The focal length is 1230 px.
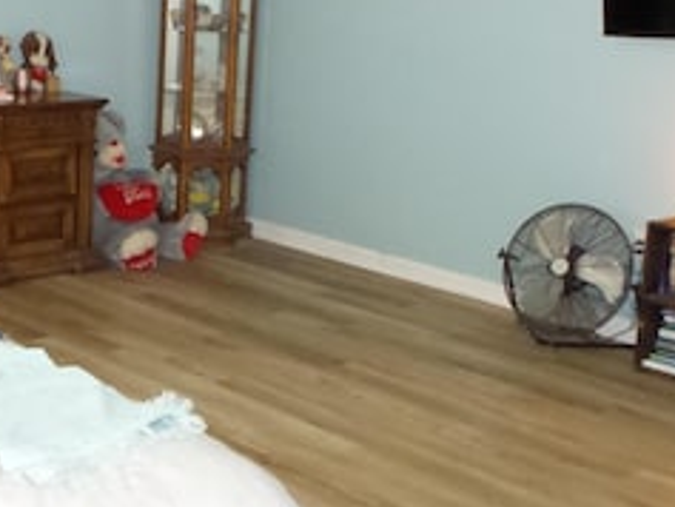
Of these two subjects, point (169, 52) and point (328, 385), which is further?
point (169, 52)

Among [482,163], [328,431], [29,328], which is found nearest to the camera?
[328,431]

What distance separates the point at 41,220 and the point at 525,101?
7.01 ft

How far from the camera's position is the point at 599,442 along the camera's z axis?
3.98 meters

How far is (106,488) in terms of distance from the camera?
1.86 meters

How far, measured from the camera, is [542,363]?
15.5 ft

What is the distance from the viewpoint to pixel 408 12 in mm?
5596

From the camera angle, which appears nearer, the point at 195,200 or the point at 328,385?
the point at 328,385

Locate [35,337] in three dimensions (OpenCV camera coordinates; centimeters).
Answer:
(-112, 32, 451)

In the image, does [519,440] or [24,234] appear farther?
[24,234]

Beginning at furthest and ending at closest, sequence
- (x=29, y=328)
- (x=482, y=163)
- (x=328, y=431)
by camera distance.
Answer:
(x=482, y=163)
(x=29, y=328)
(x=328, y=431)

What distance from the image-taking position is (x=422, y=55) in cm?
558

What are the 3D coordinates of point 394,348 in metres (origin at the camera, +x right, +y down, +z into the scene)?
(0.20, 0.35, 4.74)

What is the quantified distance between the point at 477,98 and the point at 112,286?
177 cm

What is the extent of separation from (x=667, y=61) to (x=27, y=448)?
3.55 m

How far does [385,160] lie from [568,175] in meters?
0.92

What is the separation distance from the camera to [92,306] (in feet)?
16.3

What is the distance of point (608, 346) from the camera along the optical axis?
195 inches

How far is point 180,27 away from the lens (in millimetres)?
5942

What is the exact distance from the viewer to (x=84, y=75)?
5869 mm

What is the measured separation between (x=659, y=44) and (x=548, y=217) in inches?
30.9

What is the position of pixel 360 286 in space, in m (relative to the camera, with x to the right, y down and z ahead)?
(0.09, 0.14, 5.60)

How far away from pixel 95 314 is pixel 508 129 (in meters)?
1.91
